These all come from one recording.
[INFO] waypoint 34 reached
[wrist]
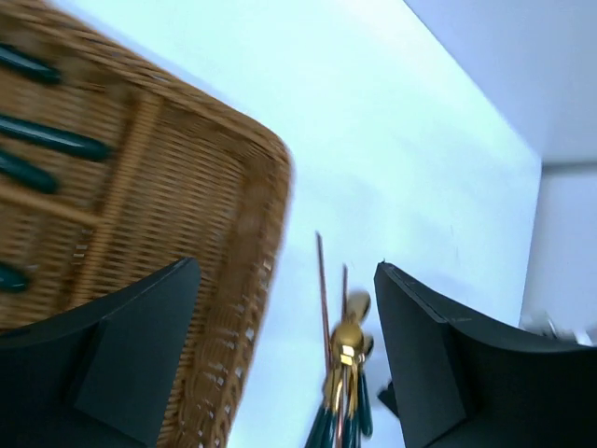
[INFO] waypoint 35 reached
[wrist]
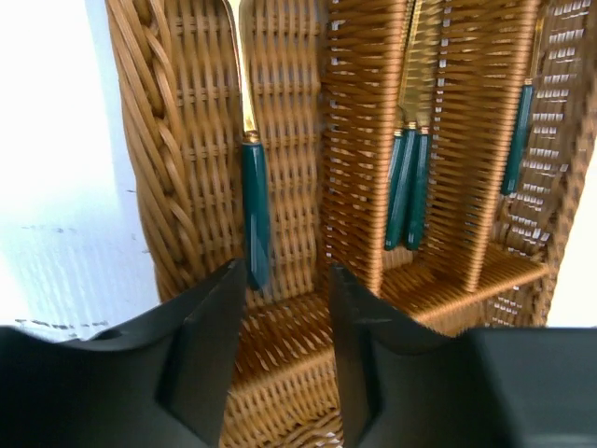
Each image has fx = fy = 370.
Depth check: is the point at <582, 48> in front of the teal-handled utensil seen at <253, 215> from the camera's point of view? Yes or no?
no
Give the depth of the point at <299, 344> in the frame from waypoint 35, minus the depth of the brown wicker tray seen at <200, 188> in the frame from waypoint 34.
-11.9 cm
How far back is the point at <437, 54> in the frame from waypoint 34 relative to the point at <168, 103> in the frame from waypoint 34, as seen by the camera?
29.2 cm
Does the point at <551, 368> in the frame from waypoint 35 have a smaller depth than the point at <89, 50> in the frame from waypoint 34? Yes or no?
yes
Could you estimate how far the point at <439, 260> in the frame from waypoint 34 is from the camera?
55.8 cm
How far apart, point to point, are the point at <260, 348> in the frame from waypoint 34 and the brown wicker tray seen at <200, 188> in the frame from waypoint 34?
16.8 cm
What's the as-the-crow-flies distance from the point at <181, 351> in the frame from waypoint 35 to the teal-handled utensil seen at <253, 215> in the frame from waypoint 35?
12.0 cm
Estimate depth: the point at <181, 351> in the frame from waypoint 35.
7.3 cm
